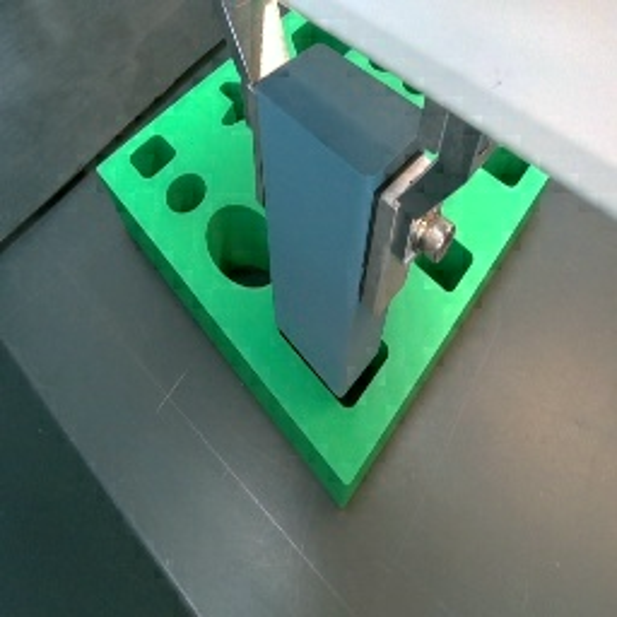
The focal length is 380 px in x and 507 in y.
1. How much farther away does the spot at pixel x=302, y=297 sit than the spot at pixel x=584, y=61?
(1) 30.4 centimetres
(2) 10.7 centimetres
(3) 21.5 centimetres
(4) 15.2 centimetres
(2) 10.7 centimetres
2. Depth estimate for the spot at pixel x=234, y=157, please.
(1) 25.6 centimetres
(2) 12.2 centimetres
(1) 25.6 centimetres
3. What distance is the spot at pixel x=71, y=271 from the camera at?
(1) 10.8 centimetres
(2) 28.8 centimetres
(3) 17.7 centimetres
(2) 28.8 centimetres
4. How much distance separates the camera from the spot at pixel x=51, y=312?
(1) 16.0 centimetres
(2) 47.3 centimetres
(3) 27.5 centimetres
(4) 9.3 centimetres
(3) 27.5 centimetres
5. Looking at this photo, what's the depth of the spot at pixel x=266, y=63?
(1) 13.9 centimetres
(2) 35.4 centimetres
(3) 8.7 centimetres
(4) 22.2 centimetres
(1) 13.9 centimetres
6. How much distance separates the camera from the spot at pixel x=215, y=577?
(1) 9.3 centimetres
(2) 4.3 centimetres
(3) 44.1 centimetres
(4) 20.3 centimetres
(4) 20.3 centimetres
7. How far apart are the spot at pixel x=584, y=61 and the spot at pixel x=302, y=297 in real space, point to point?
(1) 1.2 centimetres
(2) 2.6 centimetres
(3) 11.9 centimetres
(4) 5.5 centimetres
(3) 11.9 centimetres
